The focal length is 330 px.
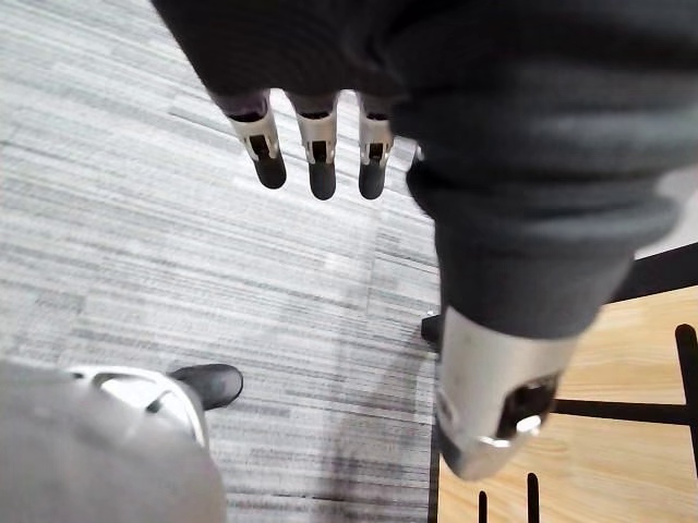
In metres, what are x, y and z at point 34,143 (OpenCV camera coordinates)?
(-0.533, -0.211, 0.538)

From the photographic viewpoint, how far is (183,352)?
529 millimetres

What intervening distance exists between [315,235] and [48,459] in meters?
0.549

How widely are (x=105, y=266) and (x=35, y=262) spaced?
0.091 m

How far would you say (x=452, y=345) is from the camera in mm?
80

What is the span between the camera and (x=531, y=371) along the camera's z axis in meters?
0.074

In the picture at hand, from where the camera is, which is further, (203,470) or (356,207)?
(356,207)

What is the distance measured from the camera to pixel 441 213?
0.062 metres

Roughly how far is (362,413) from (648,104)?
0.621 meters

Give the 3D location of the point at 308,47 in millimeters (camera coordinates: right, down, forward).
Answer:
(-10, -46, 68)

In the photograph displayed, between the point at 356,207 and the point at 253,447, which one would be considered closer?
the point at 253,447

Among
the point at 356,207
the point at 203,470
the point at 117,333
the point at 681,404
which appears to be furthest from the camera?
the point at 356,207

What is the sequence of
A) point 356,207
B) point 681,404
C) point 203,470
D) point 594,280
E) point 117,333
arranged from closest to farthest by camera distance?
point 594,280
point 203,470
point 681,404
point 117,333
point 356,207

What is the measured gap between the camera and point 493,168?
0.172 feet

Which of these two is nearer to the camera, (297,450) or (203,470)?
(203,470)

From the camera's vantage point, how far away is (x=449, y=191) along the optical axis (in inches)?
2.35

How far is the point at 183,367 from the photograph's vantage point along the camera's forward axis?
0.514 metres

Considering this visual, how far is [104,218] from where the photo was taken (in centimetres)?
54.0

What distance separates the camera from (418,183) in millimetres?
66

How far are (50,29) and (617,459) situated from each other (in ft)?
3.477

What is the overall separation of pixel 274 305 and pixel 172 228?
218 mm

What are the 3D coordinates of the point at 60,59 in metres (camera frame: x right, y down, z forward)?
(-0.537, -0.383, 0.588)

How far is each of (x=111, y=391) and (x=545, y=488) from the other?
1.397ft
